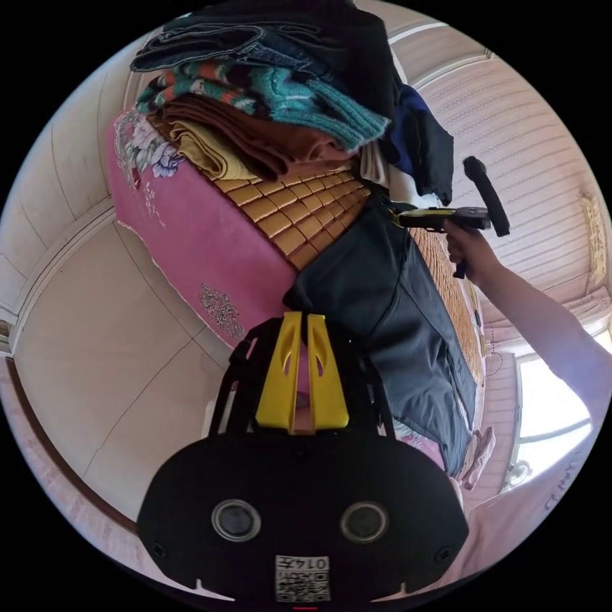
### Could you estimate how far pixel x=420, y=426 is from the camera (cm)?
28.7 cm.

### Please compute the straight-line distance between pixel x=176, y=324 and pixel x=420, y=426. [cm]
82.1 cm.

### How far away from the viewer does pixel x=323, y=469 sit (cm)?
4.1 cm.

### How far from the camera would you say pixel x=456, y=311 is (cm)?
66.6 cm.

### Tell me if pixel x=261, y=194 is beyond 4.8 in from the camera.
Yep.

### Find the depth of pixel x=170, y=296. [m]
0.587 m.

